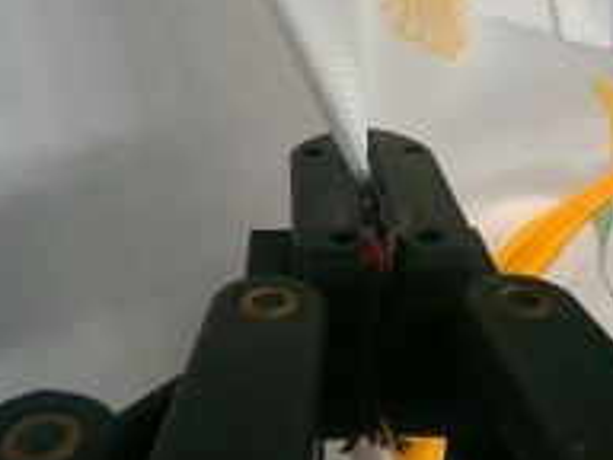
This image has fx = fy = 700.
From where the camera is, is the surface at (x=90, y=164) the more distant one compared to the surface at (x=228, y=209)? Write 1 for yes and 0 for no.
0

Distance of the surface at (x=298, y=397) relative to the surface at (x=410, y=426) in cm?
About 3 cm.

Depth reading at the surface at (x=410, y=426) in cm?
About 9 cm.

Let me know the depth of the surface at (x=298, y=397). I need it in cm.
About 6 cm.

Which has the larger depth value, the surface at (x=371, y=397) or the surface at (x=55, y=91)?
The surface at (x=55, y=91).

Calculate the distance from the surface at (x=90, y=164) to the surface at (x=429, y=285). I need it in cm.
About 7 cm.

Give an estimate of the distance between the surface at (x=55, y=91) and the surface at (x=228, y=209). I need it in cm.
About 5 cm.

